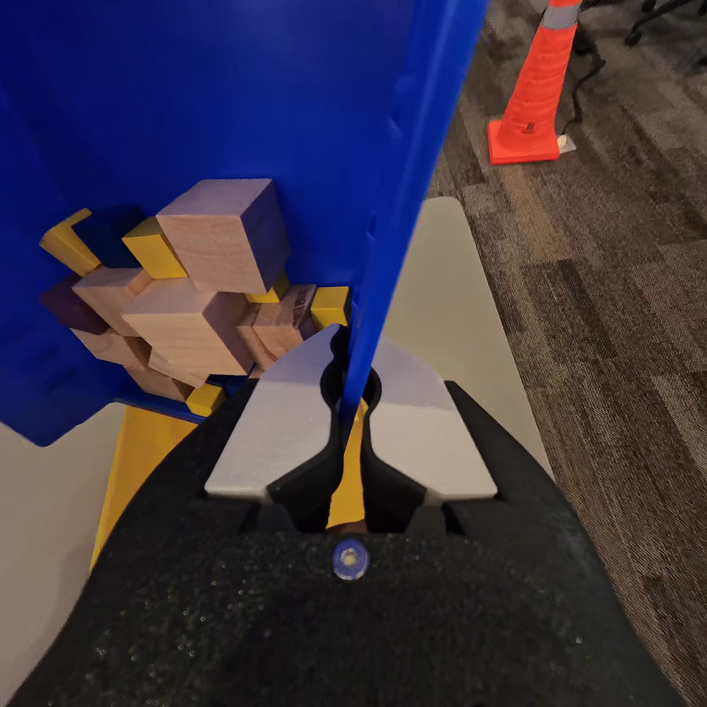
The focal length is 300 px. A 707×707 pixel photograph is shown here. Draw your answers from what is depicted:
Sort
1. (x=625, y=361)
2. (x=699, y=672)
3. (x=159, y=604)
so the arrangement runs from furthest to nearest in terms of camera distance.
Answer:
(x=625, y=361), (x=699, y=672), (x=159, y=604)

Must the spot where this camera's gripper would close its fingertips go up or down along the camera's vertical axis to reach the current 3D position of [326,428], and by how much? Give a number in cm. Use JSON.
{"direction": "down", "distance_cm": 3.0}

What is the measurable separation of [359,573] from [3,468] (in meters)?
0.557

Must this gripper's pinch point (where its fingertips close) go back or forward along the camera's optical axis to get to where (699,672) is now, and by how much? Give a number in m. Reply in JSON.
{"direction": "forward", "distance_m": 0.515}

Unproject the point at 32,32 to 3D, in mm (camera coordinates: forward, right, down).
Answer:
(123, -133, -133)

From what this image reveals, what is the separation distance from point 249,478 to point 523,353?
1139 mm

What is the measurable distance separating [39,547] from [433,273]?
1.830 feet

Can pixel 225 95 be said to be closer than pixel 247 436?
No

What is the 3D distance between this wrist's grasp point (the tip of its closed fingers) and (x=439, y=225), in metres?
0.362

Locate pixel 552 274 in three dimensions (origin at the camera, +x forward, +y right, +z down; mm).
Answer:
(1138, 763, -303)

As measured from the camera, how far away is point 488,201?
1342mm

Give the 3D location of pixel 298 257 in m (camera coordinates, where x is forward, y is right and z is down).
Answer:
(0.165, -0.031, -0.053)

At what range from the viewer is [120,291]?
0.506ft

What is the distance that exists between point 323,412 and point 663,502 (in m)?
1.167

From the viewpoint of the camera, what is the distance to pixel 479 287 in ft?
1.241

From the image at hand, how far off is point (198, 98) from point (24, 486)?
1.595 feet

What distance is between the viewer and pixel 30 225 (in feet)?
0.532

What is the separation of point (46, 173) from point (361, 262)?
178 mm

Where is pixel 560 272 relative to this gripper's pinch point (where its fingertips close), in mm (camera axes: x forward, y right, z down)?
(994, 793, -301)

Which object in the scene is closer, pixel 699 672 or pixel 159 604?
pixel 159 604

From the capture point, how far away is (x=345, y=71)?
0.111 metres

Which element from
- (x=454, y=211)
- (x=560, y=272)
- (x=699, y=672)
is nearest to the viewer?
(x=454, y=211)

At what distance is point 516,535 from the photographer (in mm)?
56

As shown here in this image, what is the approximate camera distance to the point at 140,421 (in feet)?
0.895

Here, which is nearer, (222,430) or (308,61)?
(222,430)

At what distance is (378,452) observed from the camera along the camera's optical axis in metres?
0.072

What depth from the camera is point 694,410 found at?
0.873 meters
